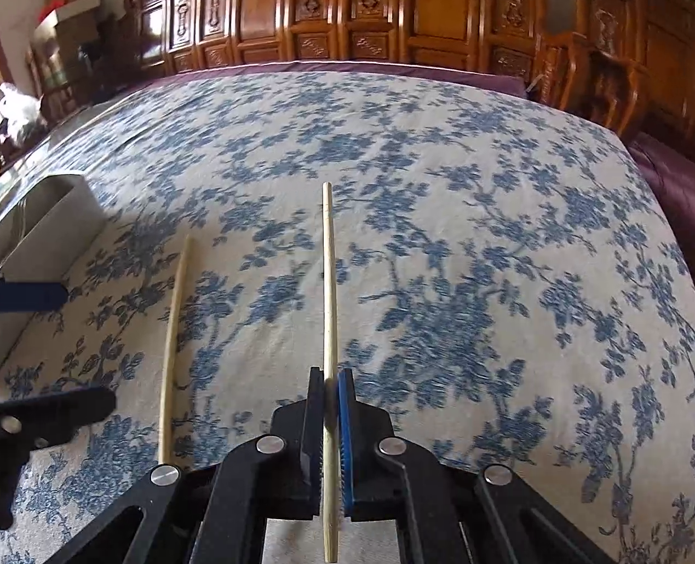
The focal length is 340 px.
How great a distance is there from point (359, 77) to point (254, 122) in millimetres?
215

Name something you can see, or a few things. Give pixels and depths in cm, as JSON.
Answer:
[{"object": "blue floral cloth", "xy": [442, 256], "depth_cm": 20.5}, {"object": "white utensil box", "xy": [53, 239], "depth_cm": 20.0}]

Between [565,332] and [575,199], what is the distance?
15.4cm

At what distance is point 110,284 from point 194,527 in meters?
0.211

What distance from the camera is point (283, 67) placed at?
97.7cm

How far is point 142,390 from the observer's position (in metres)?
0.152

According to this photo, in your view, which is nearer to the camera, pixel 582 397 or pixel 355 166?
pixel 582 397

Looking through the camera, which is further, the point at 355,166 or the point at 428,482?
the point at 355,166

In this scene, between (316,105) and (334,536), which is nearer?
(334,536)

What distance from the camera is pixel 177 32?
45.08 inches

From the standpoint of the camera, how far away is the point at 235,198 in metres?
0.258

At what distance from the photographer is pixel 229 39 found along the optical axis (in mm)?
1105

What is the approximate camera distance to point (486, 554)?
50mm

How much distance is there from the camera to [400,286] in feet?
0.624

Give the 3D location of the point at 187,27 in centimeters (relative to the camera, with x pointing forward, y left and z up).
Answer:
(111.7, 72.9, 121.7)

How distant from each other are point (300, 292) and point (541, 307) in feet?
0.468

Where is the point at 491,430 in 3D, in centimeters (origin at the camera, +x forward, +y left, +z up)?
(13.4, -6.7, -6.7)

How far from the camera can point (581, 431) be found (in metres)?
0.126
